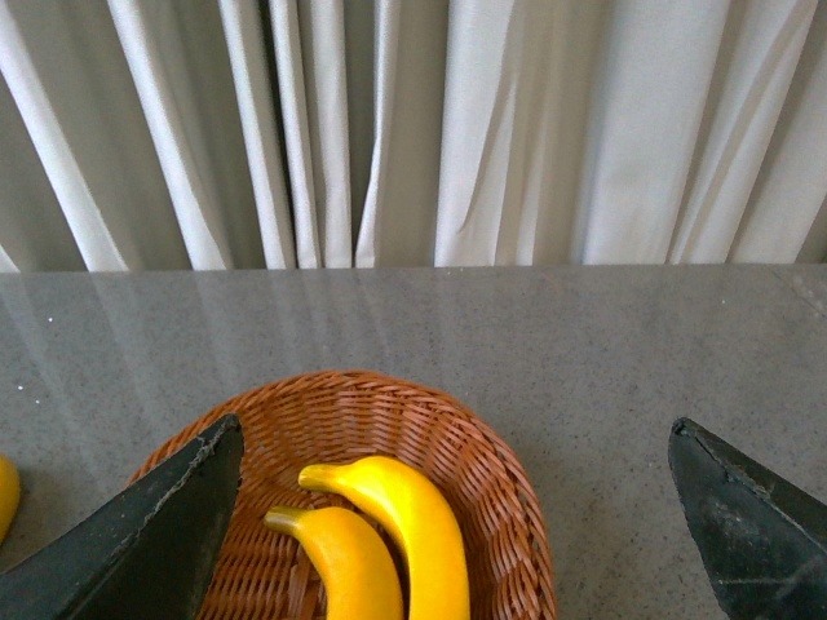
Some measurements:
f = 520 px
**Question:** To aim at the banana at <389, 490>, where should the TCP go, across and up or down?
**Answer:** Left: 0.9 inches and down: 6.9 inches.

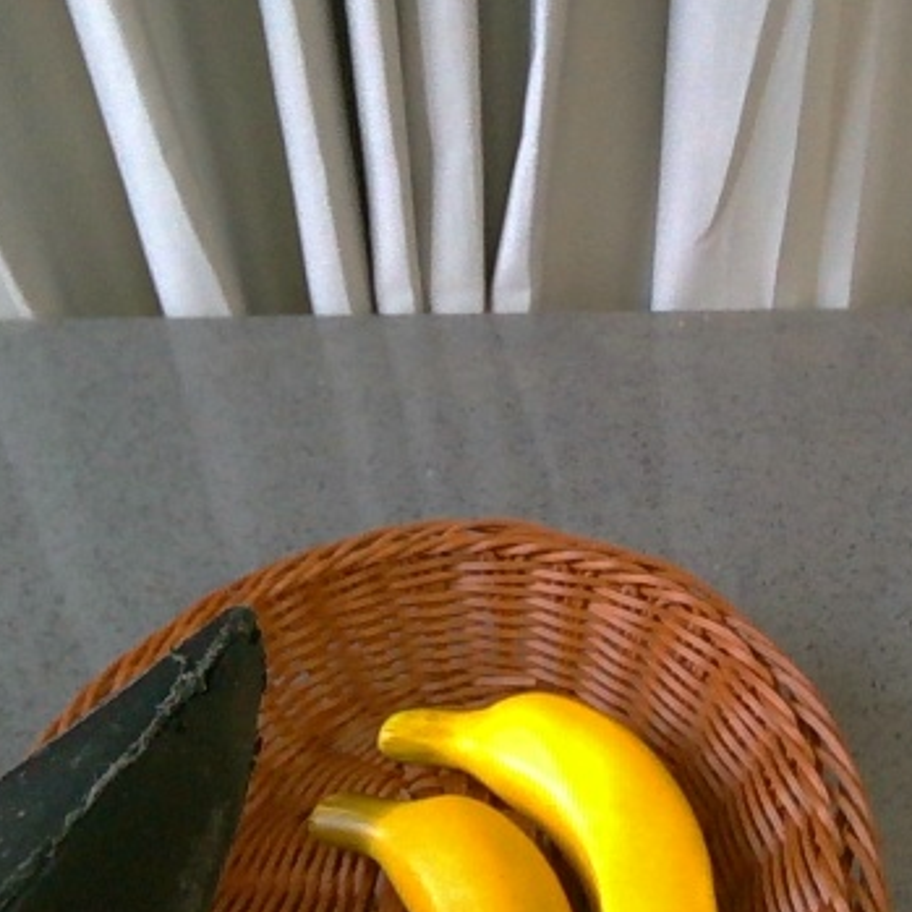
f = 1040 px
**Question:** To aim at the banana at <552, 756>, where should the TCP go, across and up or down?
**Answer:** Left: 1.0 inches and down: 6.9 inches.

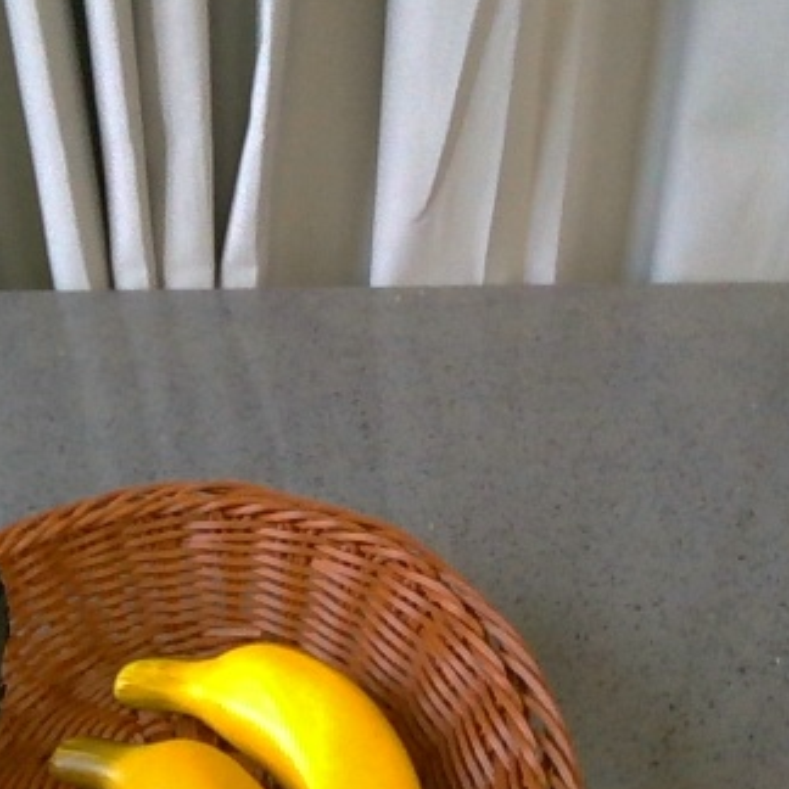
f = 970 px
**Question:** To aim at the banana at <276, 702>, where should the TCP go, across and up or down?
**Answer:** Left: 1.0 inches and down: 6.9 inches.

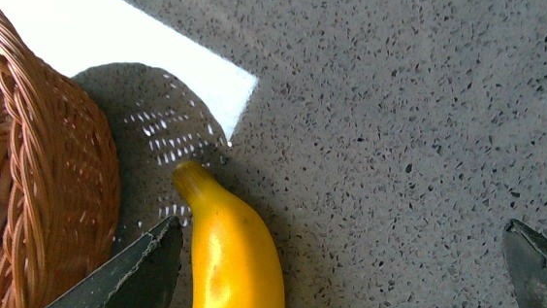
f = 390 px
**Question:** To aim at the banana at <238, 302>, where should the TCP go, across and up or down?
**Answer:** Left: 1.4 inches and down: 2.4 inches.

